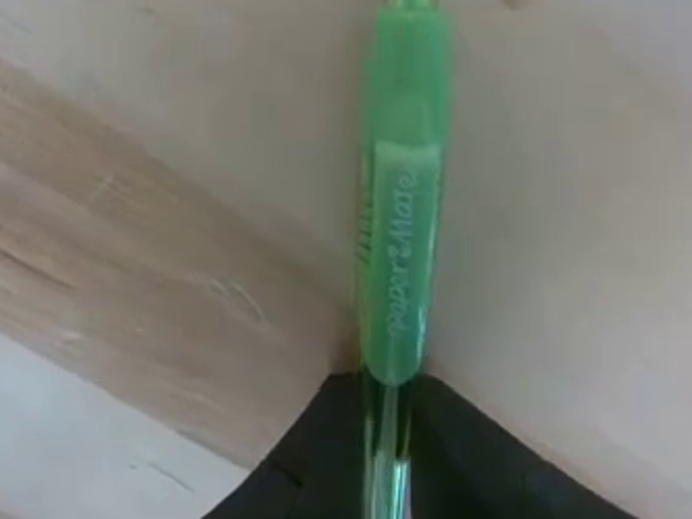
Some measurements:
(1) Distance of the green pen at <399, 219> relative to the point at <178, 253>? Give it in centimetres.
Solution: 3 centimetres
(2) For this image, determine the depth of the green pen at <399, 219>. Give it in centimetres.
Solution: 9 centimetres
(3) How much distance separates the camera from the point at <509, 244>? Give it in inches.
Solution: 4 inches
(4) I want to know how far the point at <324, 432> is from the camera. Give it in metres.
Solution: 0.08 metres
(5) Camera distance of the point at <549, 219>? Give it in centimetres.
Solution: 10 centimetres
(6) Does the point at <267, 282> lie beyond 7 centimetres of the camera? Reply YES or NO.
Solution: YES
